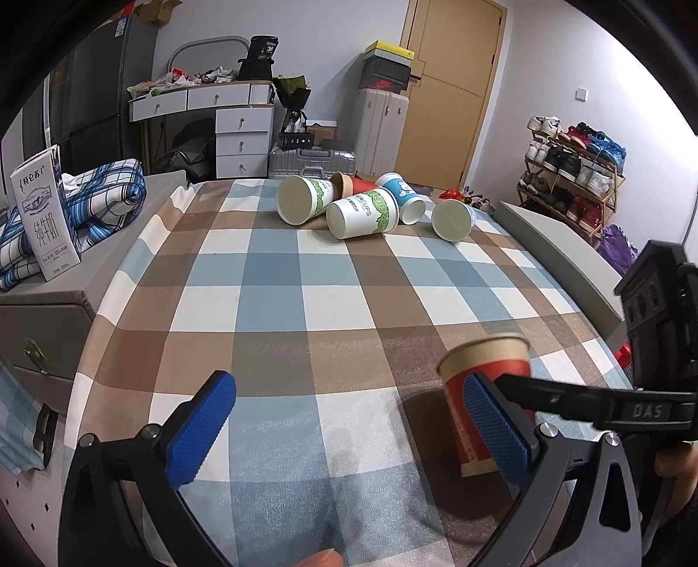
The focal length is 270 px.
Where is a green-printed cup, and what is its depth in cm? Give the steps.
Position in the image: (371, 211)
Edge pixels: (327, 218), (398, 208)
Size in the image = sqrt((398 - 327)^2 + (218 - 208)^2) = 72 px
Actual size: about 9.7 cm
Distance from the camera = focal length * actual size / size in the image = 270 * 9.7 / 72 = 36.4 cm
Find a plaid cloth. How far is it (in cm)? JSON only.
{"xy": [330, 335], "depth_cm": 22.9}
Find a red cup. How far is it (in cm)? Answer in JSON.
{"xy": [495, 355], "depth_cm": 14.4}
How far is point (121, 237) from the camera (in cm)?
21.7
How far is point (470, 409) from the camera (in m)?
0.096
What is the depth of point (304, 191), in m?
0.337
